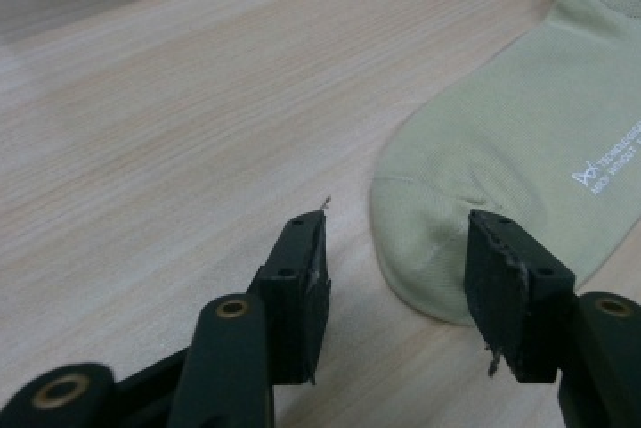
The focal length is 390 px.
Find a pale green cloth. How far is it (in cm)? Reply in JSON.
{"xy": [549, 143], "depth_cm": 14.3}
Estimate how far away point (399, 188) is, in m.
0.124
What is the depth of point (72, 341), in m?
0.099
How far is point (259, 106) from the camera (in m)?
0.138
